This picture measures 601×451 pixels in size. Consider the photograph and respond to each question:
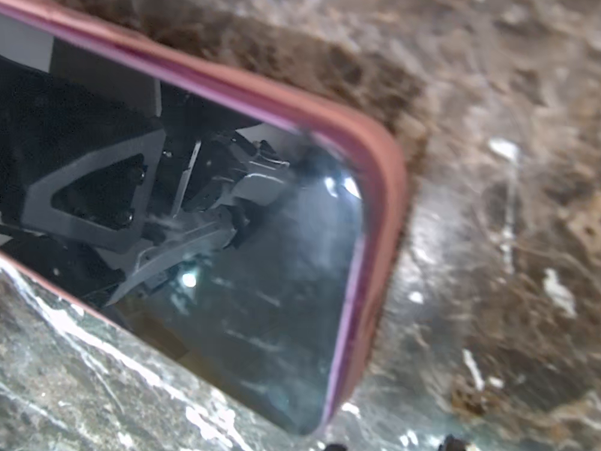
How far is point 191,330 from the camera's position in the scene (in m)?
0.103

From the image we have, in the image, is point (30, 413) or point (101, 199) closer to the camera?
point (101, 199)

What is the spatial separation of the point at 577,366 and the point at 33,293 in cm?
18.4

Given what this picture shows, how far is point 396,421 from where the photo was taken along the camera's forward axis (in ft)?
0.340

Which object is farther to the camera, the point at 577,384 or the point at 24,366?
the point at 24,366

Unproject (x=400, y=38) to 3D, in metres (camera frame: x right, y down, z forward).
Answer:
(0.018, -0.031, 0.070)

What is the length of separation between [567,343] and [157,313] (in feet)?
0.308

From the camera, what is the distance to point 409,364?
0.095 m

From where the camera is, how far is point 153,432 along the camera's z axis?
0.564 feet

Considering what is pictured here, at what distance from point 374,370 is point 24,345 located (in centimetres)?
16.1

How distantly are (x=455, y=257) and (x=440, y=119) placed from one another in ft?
0.087

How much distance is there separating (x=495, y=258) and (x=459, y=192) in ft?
0.048

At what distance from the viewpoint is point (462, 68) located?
0.066 metres

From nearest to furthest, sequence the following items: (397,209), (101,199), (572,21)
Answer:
(572,21) < (397,209) < (101,199)

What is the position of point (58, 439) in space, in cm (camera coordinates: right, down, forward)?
(-11.0, 9.6, 22.2)

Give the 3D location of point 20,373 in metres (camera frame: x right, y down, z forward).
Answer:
(-0.119, 0.062, 0.211)

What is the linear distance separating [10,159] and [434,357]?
4.21 inches

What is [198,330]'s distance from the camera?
10.2 centimetres

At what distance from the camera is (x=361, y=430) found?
0.367 feet

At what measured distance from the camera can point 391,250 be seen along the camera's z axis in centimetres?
8.2

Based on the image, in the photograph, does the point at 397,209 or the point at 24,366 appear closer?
the point at 397,209

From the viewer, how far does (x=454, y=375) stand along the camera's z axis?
0.291 feet

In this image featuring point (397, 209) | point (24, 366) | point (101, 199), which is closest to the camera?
point (397, 209)
